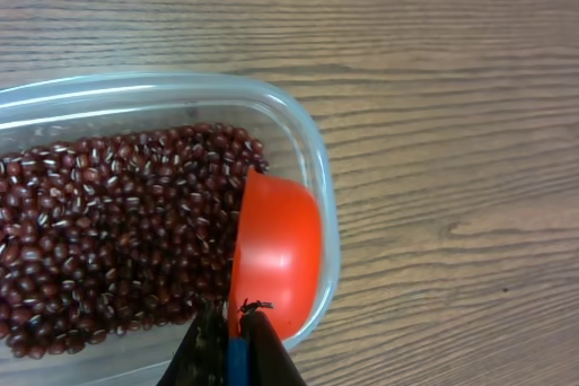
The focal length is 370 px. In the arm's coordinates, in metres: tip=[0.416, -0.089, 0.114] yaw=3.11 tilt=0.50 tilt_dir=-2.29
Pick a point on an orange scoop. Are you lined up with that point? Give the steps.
Orange scoop: pixel (280, 247)
Spot straight below the gripper: (184, 257)
Offset right in the picture: about 0.017 m
Offset up in the picture: about 0.018 m
Picture right, in the arm's axes = (cos(yaw), sin(yaw)) = (cos(3.11), sin(3.11)) = (-1.000, 0.032)
Picture up, in the arm's axes = (-sin(yaw), cos(yaw)) = (-0.032, -1.000)
Move = offset right * picture right + offset up * picture up = 0.017 * (-1.000, 0.032) + 0.018 * (-0.032, -1.000) = (-0.018, -0.017) m
Target = tip + move = (0.416, -0.089) + (-0.018, -0.017) = (0.398, -0.106) m
Length of the move = sqrt((-0.018)^2 + (-0.017)^2) = 0.025 m
Lined up (within 0.02 m)? 0.025 >= 0.02, so no
